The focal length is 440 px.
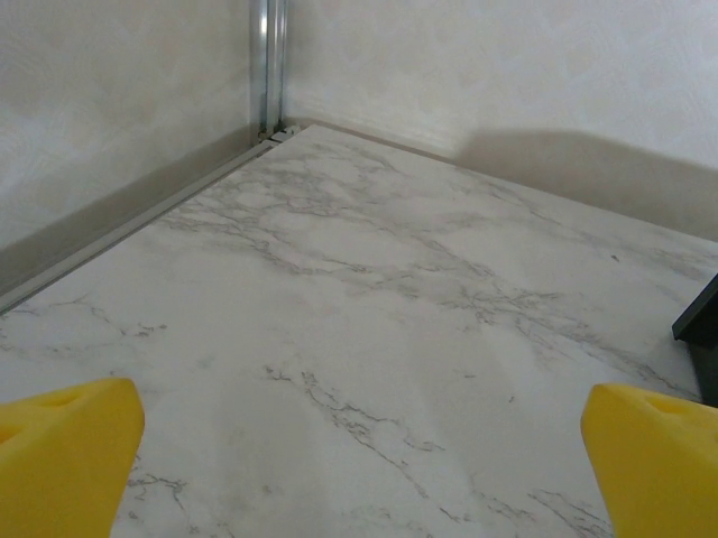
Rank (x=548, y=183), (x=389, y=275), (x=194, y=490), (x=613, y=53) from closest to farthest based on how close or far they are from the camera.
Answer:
(x=194, y=490), (x=389, y=275), (x=613, y=53), (x=548, y=183)

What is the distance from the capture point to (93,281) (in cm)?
26.4

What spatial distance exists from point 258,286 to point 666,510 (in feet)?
0.791

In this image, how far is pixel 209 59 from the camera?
0.418 metres

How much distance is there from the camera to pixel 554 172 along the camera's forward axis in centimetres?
45.3

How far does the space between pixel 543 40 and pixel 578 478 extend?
1.195ft

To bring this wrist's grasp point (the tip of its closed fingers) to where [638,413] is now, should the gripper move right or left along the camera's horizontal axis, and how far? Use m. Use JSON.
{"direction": "right", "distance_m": 0.049}

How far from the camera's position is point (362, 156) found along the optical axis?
46.0 centimetres

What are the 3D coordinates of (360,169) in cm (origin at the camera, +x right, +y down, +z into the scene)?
(0.3, -9.6, 43.3)

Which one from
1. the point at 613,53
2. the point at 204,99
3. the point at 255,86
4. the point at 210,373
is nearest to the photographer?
the point at 210,373

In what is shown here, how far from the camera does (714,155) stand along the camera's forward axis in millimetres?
392

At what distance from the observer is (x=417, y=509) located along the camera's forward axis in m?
0.185

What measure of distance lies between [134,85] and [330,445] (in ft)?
1.036

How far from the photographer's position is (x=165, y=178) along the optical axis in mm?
413

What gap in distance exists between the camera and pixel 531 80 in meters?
0.416

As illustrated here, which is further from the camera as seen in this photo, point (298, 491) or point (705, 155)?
point (705, 155)

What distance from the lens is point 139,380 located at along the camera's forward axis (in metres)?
0.216

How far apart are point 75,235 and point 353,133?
0.310 meters

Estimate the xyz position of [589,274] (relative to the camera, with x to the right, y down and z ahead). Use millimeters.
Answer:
(182, 5, 342)

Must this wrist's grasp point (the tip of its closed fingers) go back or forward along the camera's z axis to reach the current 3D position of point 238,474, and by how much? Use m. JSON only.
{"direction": "forward", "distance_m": 0.091}

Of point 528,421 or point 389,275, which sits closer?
point 528,421

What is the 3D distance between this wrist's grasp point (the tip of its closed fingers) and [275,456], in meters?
0.120

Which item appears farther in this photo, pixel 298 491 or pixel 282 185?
pixel 282 185

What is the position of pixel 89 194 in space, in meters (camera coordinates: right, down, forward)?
(-0.210, -0.057, 0.341)

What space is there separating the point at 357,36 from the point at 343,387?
0.379m

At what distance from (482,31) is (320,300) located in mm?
309

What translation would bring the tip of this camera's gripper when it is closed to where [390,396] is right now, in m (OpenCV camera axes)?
(0.016, 0.037, 0.133)
